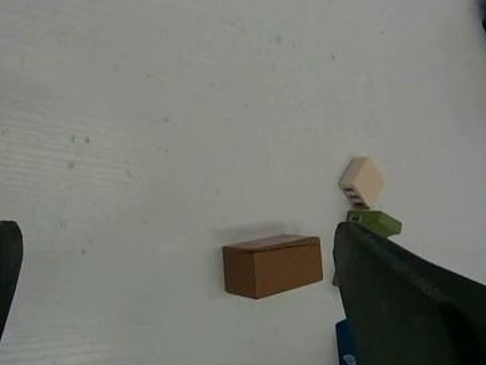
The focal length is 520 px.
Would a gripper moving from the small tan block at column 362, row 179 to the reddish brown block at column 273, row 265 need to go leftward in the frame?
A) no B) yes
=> B
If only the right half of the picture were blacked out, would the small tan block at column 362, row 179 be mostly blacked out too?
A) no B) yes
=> B
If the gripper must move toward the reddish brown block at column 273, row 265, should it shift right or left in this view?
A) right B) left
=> A
